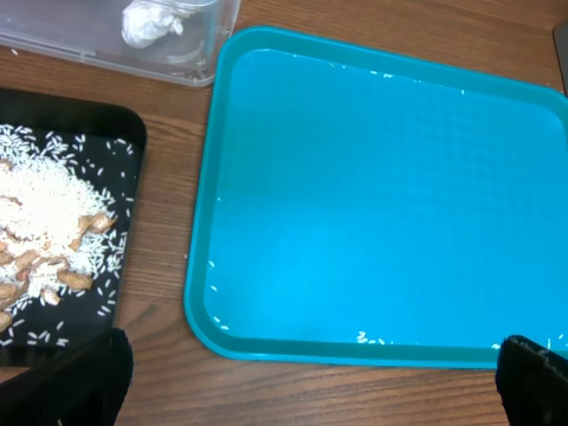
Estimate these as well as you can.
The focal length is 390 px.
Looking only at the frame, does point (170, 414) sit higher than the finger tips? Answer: No
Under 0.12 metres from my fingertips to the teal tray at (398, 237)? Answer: No
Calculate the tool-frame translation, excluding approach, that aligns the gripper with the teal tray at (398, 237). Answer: Right by 0.077 metres, down by 0.105 metres
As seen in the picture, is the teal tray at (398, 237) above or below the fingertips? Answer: Above
